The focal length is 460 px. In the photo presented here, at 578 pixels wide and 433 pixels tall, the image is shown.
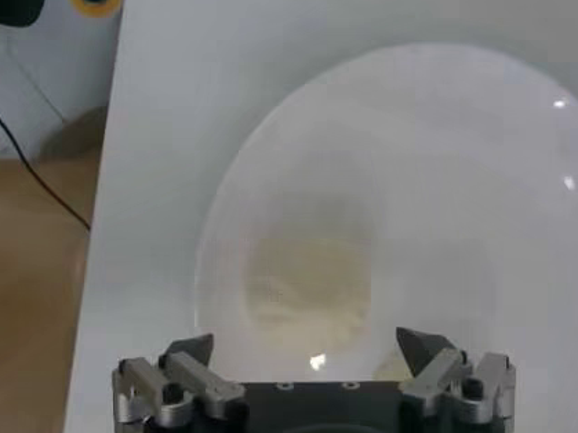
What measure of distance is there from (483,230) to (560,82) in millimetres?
123

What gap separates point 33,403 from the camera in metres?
0.95

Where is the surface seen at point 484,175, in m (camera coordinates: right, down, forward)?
(0.135, -0.028, 0.316)

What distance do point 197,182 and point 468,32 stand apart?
213 mm

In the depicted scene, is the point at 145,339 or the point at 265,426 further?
the point at 145,339

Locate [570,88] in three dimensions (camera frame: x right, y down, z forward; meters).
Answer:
(0.204, -0.092, 0.332)

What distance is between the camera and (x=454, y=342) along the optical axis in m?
0.32

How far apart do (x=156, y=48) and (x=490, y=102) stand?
0.22 meters

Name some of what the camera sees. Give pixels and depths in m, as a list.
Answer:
- baozi (308, 280): 0.300 m

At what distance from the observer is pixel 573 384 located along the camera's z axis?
32.9 centimetres

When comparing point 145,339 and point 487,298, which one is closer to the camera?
point 145,339

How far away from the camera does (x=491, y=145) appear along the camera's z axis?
0.31 metres

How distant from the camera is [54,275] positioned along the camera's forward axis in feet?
3.14

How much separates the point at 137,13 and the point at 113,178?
105 millimetres

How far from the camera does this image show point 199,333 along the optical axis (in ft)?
0.90

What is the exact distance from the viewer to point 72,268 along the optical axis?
961 millimetres

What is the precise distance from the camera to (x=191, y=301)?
0.968 feet
